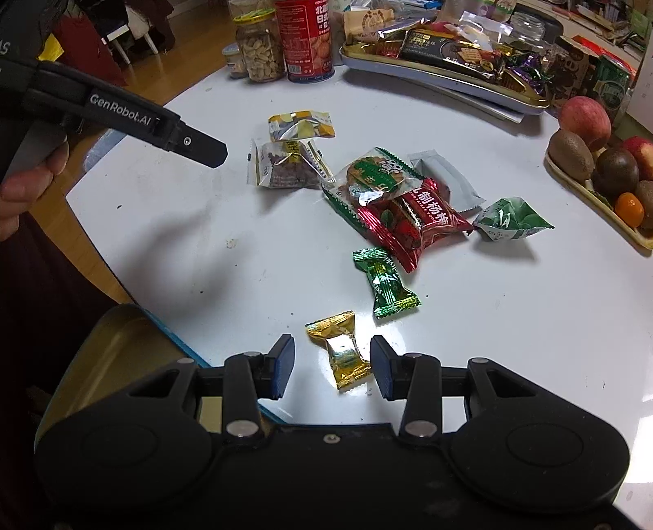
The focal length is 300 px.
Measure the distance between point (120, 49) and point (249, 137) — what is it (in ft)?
8.638

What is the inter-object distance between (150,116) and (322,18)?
13.68 inches

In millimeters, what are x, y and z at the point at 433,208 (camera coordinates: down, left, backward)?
(-43, -75, -217)

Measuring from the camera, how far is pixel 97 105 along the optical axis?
8.8 cm

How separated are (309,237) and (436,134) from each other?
19.9 cm

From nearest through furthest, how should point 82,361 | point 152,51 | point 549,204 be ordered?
point 82,361 → point 549,204 → point 152,51

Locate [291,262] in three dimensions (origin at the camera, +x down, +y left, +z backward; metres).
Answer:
(-0.003, 0.034, -0.244)

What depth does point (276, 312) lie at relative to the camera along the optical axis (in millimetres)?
224

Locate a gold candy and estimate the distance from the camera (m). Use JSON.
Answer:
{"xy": [343, 351], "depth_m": 0.191}

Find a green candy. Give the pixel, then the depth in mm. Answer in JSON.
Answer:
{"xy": [386, 283], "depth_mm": 213}

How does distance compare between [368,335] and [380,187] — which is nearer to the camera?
[368,335]

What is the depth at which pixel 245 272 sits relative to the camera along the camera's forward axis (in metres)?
0.244

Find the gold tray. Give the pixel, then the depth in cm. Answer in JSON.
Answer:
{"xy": [118, 351], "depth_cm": 20.7}

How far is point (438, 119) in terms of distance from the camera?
0.331 meters

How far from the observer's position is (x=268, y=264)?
0.246 m

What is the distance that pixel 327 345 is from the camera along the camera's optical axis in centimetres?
20.4

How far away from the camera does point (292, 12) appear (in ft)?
0.980

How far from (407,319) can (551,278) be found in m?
0.139

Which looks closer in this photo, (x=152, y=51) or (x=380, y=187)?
(x=380, y=187)

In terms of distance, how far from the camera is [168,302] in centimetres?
23.5
